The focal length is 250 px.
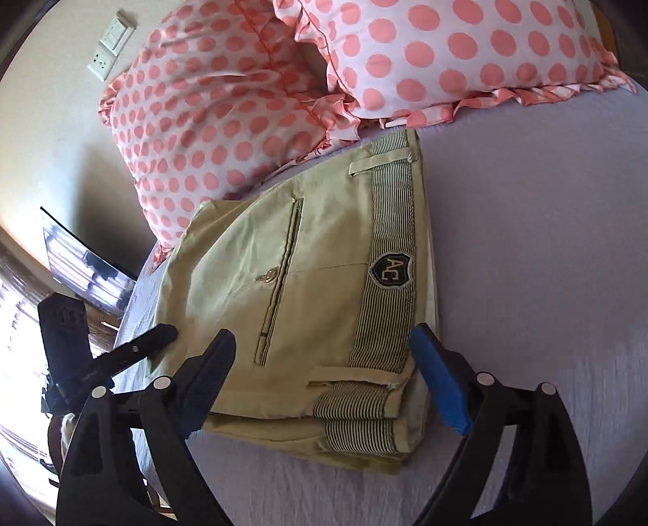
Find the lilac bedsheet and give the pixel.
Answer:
(546,263)

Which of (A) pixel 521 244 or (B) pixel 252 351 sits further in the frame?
(B) pixel 252 351

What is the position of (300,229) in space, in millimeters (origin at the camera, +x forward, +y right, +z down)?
(189, -18, -26)

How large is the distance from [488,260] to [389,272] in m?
0.060

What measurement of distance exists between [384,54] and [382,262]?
0.692ft

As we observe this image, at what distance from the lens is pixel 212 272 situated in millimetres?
238

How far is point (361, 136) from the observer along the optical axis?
0.262 metres

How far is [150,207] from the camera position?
39.0 centimetres

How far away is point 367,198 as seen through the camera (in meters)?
0.160

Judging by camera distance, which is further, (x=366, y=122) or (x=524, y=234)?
(x=366, y=122)

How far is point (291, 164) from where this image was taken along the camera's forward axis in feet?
1.037

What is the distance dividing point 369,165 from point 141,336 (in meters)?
0.285

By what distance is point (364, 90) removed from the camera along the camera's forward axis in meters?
0.218

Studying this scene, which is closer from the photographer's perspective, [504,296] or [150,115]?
[504,296]

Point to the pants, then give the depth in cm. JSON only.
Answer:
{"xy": [316, 299], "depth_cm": 14.5}

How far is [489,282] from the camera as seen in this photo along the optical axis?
113mm

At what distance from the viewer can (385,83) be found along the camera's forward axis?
0.647ft

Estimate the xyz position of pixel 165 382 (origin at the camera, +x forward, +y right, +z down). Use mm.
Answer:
(63, -53, 40)
